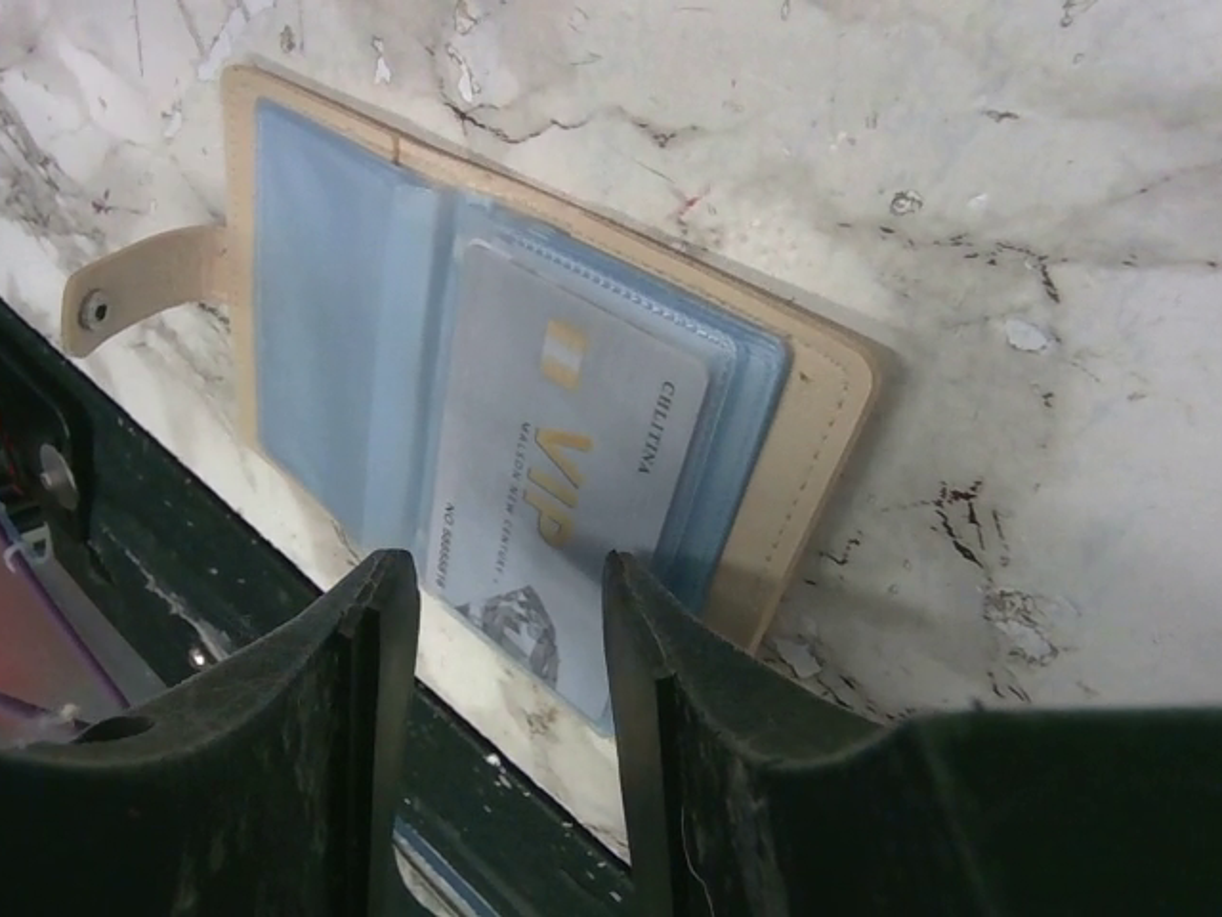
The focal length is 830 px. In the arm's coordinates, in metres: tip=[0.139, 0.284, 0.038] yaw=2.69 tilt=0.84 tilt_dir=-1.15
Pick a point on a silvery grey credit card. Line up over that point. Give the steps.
Silvery grey credit card: at (566, 469)
Where the gripper would land: (566, 536)
Error right in the image ≈ 0.001 m
Error up in the image ≈ 0.015 m
Image right, in the arm's axes = (cos(yaw), sin(yaw)) = (cos(2.69), sin(2.69)) = (-0.900, 0.436)
Image up, in the arm's axes = (-sin(yaw), cos(yaw)) = (-0.436, -0.900)
Move = error right × image right + error up × image up = 0.001 × (-0.900, 0.436) + 0.015 × (-0.436, -0.900) = (-0.007, -0.013) m
New position = tip + move = (0.139, 0.284) + (-0.007, -0.013) = (0.132, 0.271) m
Distance to move = √((-0.007)² + (-0.013)²) = 0.015 m
Already lined up (within 0.02 m)? 0.015 < 0.02, so yes
